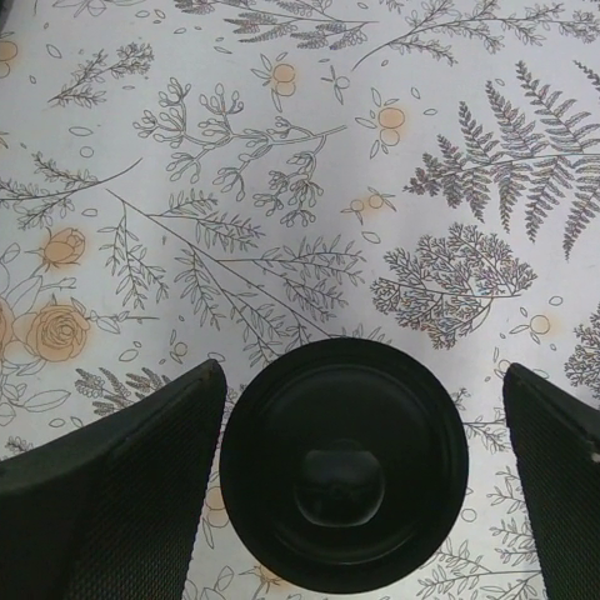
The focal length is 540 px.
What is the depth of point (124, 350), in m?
0.24
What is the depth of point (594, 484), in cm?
9.1
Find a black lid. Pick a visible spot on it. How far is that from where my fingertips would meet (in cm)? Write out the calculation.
Where the fingertips would meet: pixel (366, 374), depth ~ 14.9 cm
Black lid: pixel (343, 449), depth ~ 12.6 cm
Ahead = object depth - fingertip depth = 12.6 - 14.9 = -2.3 cm
Right of the fingertips ~ -0.5 cm
Down from the fingertips ~ 1.5 cm
Distance = sqrt(ahead**2 + right**2 + down**2) = sqrt((-2.3)**2 + (-0.5)**2 + 1.5**2) = 2.8 cm
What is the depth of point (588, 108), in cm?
26.5
